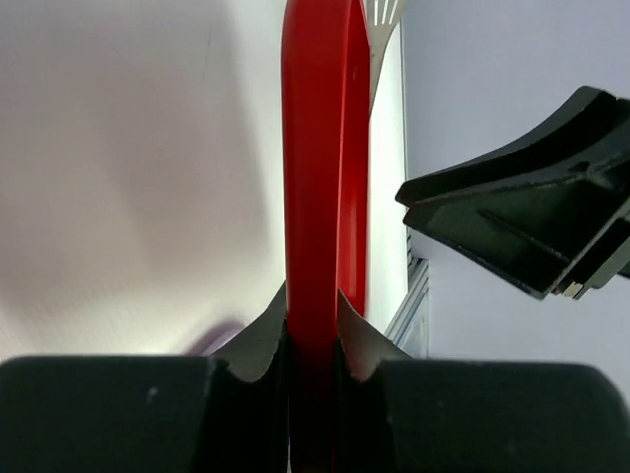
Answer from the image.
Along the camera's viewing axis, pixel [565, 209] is 18 centimeters out.
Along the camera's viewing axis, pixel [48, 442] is 3 centimeters out.
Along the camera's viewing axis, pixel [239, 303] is 31 centimeters out.
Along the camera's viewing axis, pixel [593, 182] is 17 centimeters out.
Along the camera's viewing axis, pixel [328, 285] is 8 centimeters out.
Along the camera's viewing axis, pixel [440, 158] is 66 centimeters out.
